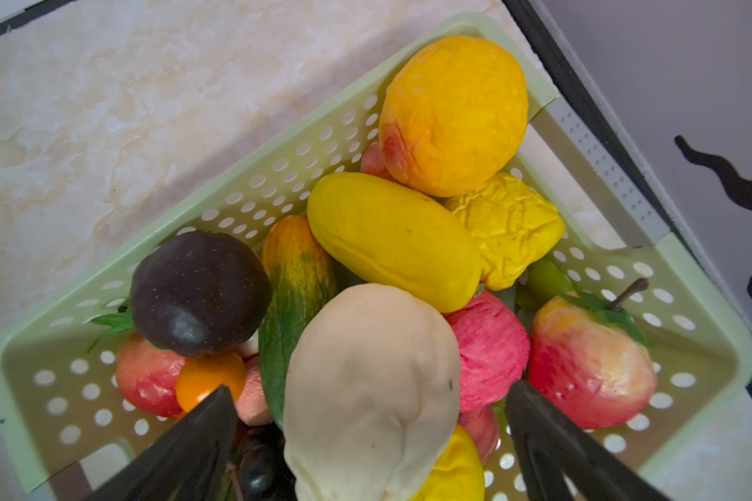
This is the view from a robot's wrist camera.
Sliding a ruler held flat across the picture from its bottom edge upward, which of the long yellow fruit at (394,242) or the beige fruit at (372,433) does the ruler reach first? the beige fruit
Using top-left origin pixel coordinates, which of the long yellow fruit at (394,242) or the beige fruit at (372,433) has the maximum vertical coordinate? the beige fruit
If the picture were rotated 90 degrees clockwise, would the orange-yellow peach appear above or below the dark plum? below
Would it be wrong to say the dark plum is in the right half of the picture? yes
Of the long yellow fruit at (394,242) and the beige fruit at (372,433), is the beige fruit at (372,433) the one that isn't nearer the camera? no
